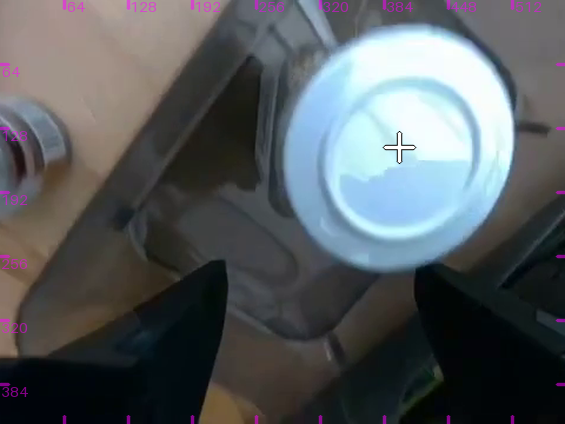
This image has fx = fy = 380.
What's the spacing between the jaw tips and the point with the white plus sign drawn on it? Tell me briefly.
It measures 4.8cm.
